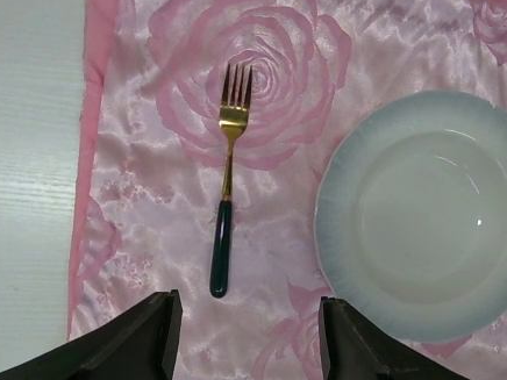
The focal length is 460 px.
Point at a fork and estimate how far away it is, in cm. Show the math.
Location: (237, 84)
Opposite edges: (211, 294), (239, 66)
Apparent span = sqrt((239 - 211)**2 + (294 - 66)**2) = 230 px
Actual span ~ 18.9 cm
Depth = focal length * actual span / apparent span = 460 * 18.9 / 230 = 37.8 cm
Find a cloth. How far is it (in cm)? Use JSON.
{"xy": [338, 43], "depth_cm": 37.4}
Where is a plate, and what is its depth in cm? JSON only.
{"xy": [434, 217], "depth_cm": 41.0}
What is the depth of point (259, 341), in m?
0.405
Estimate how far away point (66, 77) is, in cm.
35.5
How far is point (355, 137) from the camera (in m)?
0.359
